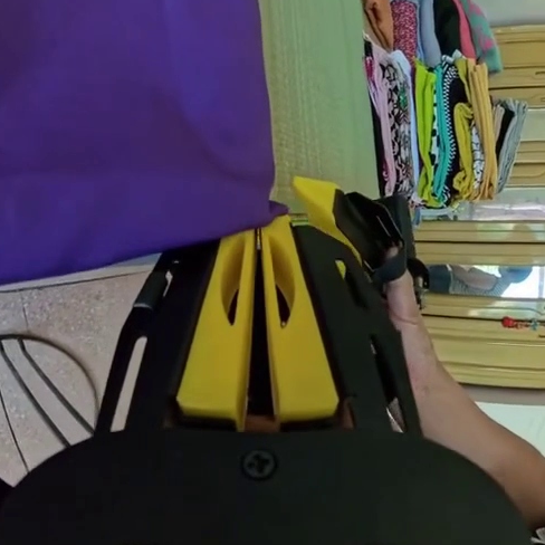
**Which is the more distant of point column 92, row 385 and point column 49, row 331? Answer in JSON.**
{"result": "point column 92, row 385"}

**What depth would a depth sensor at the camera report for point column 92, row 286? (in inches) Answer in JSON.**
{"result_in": 29.1}

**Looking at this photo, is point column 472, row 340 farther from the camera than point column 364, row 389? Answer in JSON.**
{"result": true}

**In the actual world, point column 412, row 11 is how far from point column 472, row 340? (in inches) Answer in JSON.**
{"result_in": 68.9}

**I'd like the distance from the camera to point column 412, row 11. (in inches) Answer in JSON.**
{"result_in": 39.0}

